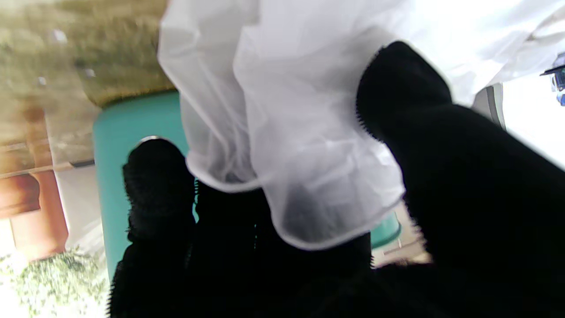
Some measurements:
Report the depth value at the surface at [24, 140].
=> 21.6 centimeters
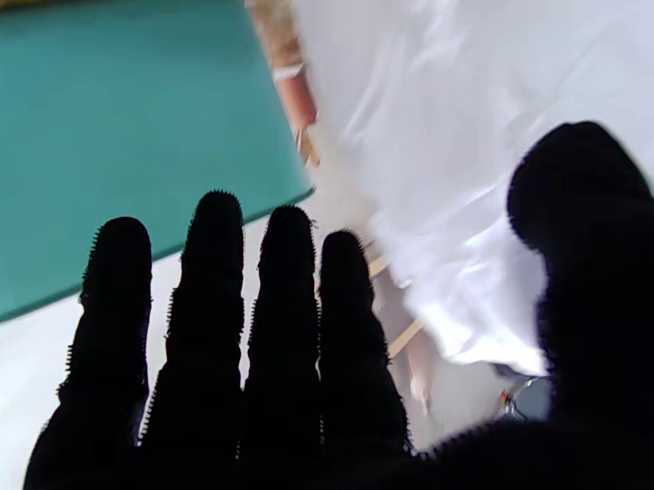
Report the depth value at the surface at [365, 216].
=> 82.9 centimeters
